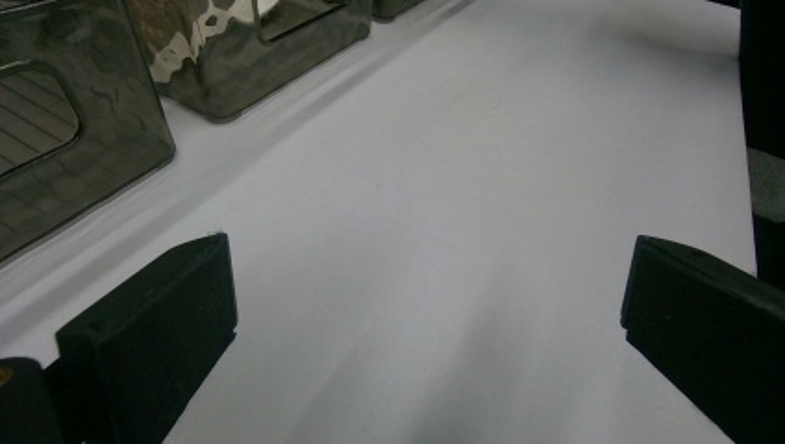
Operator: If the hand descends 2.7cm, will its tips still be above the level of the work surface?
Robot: yes
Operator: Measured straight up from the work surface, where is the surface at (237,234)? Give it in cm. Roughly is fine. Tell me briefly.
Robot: Relative to the work surface, the height of the surface at (237,234) is 0cm.
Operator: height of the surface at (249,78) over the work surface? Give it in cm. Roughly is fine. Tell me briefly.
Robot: Measured up from the work surface, the surface at (249,78) is at 2cm.
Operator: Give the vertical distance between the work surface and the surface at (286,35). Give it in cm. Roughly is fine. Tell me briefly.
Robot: Measured up from the work surface, the surface at (286,35) is at 3cm.
